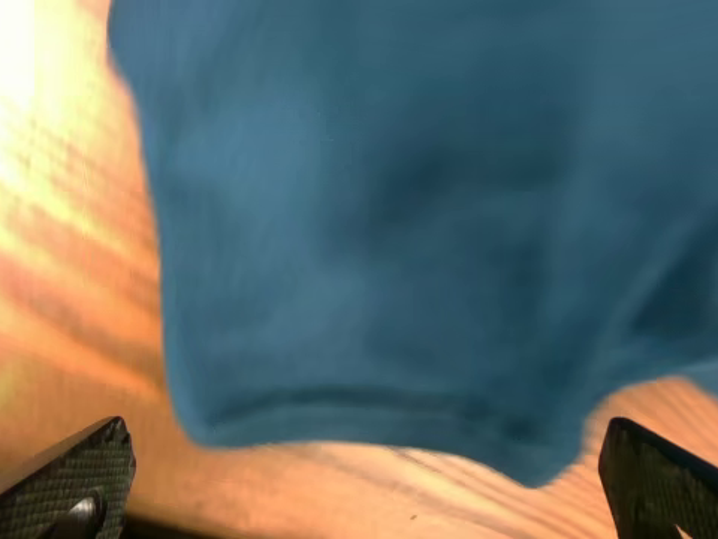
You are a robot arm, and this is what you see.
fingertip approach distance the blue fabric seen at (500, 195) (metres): 0.07
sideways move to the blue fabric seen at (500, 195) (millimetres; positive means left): -40
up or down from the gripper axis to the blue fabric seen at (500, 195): up
